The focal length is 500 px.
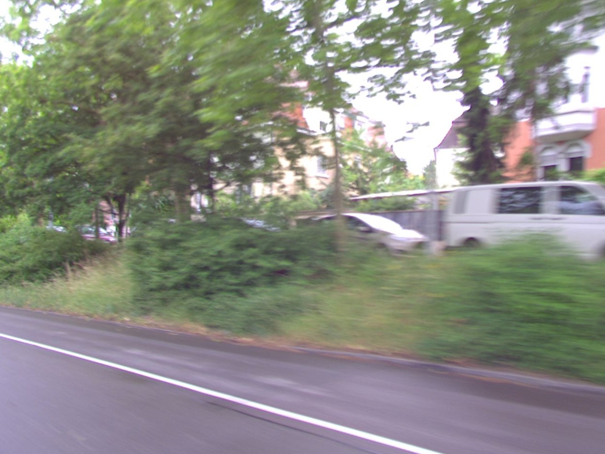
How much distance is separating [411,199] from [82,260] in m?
14.7

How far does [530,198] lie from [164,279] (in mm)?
9245

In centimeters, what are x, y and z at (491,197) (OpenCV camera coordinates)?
(421, -63, 1089)

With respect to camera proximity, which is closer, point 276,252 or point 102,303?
point 276,252

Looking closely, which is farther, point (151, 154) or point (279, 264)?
point (151, 154)

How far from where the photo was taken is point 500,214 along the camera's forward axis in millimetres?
10622

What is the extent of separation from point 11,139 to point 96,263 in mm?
6293

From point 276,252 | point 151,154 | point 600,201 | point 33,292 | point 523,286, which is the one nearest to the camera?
point 523,286

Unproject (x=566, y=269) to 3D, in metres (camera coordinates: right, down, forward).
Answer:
(3.31, 0.51, 6.06)

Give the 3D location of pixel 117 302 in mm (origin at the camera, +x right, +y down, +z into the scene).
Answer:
(-5392, 2165, 14714)

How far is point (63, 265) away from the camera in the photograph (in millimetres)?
21291

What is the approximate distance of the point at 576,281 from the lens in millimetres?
6036

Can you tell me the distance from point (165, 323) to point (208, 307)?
57.1 inches

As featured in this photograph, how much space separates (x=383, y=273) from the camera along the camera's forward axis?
408 inches

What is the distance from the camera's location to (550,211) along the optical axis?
9868mm

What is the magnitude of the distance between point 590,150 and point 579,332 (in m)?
18.9

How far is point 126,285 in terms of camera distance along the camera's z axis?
15683mm

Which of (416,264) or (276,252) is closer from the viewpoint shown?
(416,264)

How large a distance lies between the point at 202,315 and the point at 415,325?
5388mm

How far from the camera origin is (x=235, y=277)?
38.2 feet

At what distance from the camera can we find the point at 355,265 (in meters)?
11.1

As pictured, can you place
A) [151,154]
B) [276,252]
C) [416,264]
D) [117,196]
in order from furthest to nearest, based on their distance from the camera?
[117,196]
[151,154]
[276,252]
[416,264]

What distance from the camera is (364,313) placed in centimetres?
911
